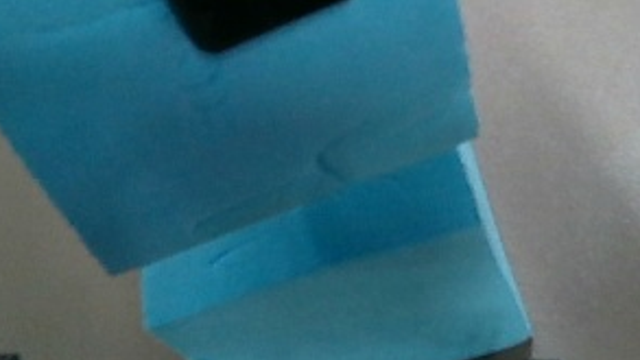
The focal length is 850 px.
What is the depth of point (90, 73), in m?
0.103
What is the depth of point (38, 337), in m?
0.231
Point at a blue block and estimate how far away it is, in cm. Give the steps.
Location: (370, 286)
Opposite edges: (178, 349), (499, 242)
Span in the image = √((499 − 178)² + (349 − 242)²) = 338 px
True span ≈ 6.4 cm
Depth = focal length × true span / span in the image = 850 × 6.4 / 338 = 16.1 cm
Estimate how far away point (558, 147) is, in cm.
21.2
